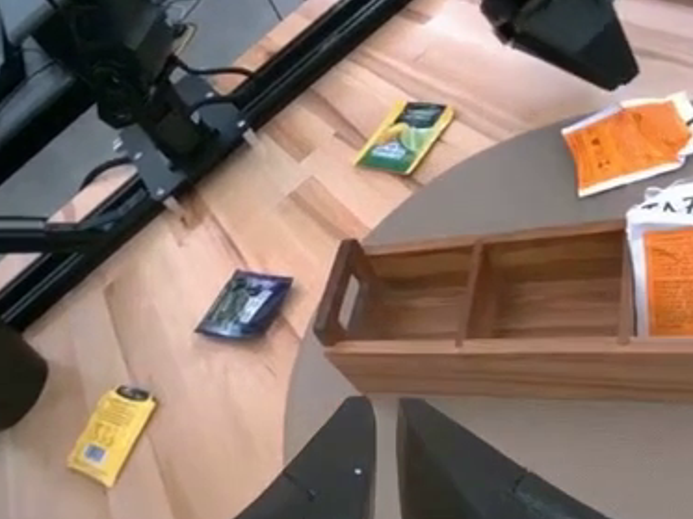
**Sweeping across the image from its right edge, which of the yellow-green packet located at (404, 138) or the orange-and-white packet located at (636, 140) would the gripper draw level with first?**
the orange-and-white packet

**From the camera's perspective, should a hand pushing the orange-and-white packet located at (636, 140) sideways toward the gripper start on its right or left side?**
right

